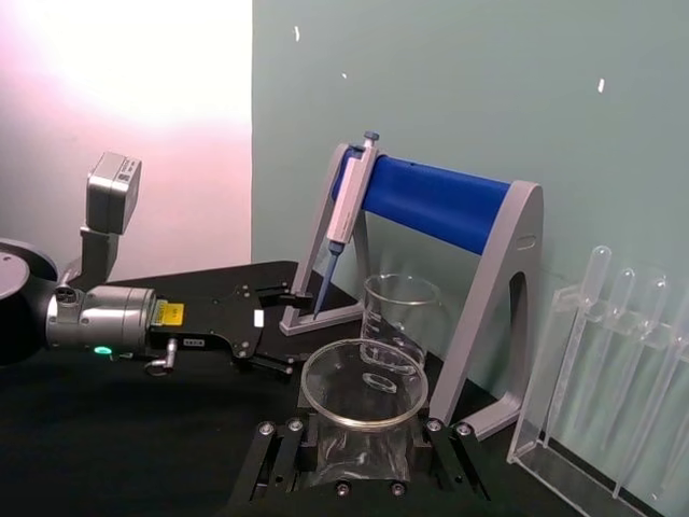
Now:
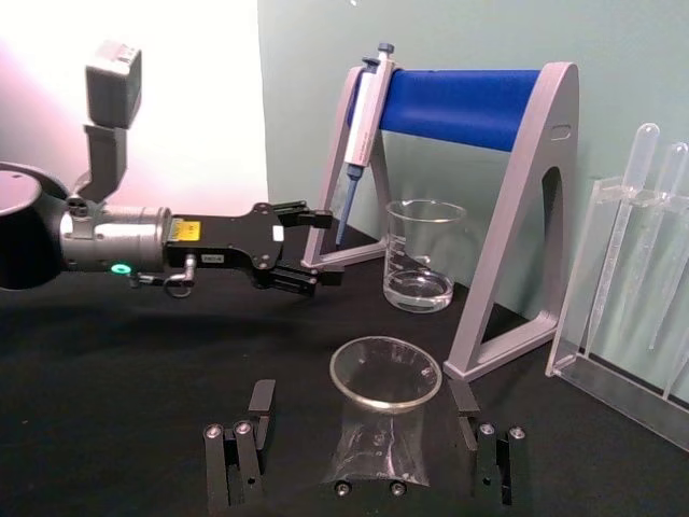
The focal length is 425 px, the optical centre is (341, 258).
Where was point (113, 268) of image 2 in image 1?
[95, 350]
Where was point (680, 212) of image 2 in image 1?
[627, 333]
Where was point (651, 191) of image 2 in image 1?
[606, 302]
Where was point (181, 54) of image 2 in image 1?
[175, 102]
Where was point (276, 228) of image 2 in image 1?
[257, 313]
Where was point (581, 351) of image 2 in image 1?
[541, 437]
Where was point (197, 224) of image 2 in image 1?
[181, 307]
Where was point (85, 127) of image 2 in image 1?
[81, 232]
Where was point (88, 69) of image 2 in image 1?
[90, 186]
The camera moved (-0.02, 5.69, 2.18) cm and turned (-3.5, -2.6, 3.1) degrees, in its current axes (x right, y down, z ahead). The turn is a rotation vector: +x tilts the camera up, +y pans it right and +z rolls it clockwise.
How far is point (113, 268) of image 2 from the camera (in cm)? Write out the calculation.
Same point in image 1: (95, 350)
Lens distortion: small
With the camera's turn undone = (95, 350) rotated by (3.5, 2.6, -3.1) degrees = (127, 333)
Shift in y = 333 - 268 = 65 px
Pixels from centre = 333 - 258 = 75 px
Depth = (focal length * move down - pixels from centre * move ahead) / shift = (425 * 5.69 - 75 * 2.18) / 65 = (2418.25 - 163.5) / 65 = 2254.75 / 65 = 34.7 cm
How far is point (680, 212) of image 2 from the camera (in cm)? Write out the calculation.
Same point in image 1: (627, 333)
Lens distortion: small
With the camera's turn undone = (627, 333) rotated by (3.5, 2.6, -3.1) degrees = (657, 292)
Shift in y = 292 - 212 = 80 px
Pixels from centre = 292 - 258 = 34 px
Depth = (focal length * move down - pixels from centre * move ahead) / shift = (425 * 5.69 - 34 * 2.18) / 80 = (2418.25 - 74.12) / 80 = 2344.13 / 80 = 29.3 cm
